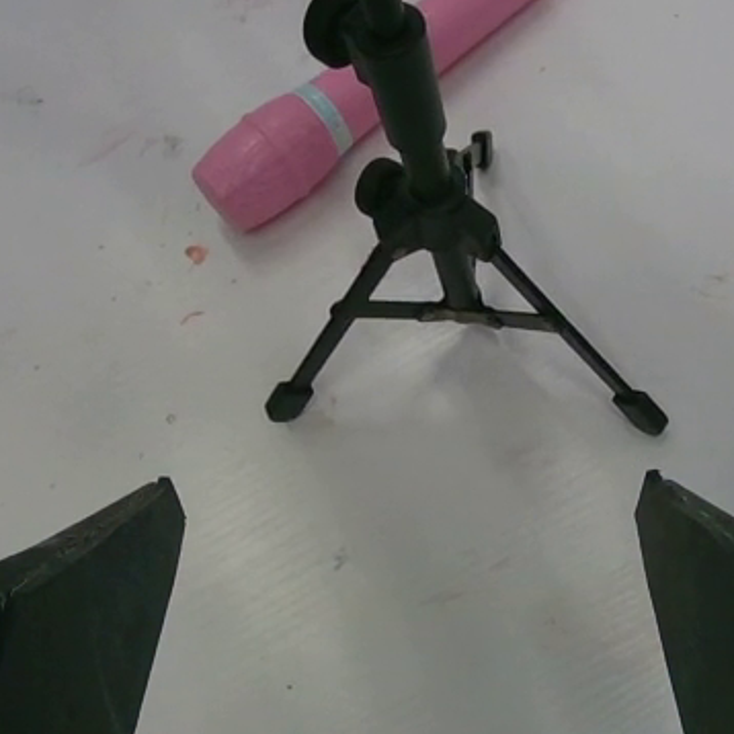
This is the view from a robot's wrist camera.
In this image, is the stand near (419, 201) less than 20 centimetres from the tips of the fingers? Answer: yes
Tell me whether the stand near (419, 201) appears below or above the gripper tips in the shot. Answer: above
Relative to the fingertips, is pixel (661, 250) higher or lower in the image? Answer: higher
